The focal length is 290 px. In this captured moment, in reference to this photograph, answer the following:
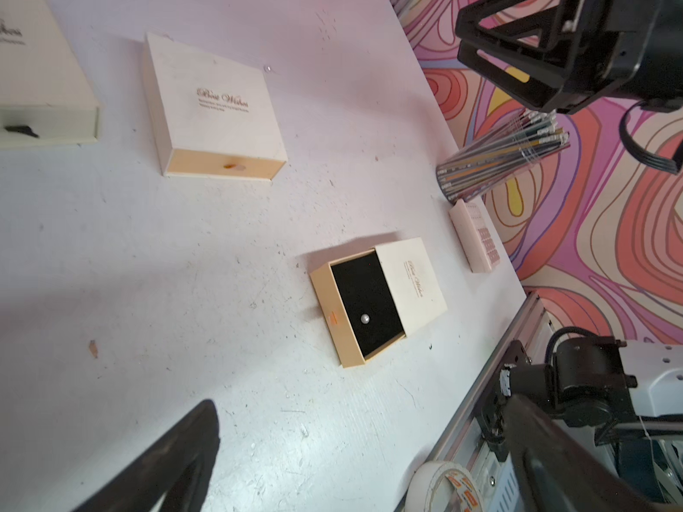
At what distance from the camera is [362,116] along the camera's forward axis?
1.403ft

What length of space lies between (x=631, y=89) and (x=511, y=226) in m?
0.518

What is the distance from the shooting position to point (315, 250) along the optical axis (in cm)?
29.4

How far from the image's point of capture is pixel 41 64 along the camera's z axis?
17.1cm

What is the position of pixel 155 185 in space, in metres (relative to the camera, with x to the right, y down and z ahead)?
(-0.136, -0.049, 0.222)

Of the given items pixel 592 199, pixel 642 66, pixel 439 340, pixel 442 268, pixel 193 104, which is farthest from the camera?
pixel 592 199

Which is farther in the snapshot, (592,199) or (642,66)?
(592,199)

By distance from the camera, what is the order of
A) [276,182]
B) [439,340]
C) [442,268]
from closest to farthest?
[276,182] → [439,340] → [442,268]

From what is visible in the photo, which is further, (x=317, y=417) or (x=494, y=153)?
(x=494, y=153)

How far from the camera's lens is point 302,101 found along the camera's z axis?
0.354 m

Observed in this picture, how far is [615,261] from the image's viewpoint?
52.6 centimetres

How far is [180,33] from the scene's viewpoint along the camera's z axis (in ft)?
0.912

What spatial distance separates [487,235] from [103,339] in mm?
538

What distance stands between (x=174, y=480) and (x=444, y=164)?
0.528 metres

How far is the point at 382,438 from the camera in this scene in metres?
0.270

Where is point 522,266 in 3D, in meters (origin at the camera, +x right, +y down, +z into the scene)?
(0.423, 0.022, 0.651)

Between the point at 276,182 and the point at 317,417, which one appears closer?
the point at 317,417

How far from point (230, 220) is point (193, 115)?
7.7cm

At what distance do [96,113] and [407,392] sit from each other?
0.333 meters

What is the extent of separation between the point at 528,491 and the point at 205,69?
304mm

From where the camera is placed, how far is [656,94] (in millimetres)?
171

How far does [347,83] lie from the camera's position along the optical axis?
1.413ft

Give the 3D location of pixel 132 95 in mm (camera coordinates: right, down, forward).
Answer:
(-160, -116, 233)
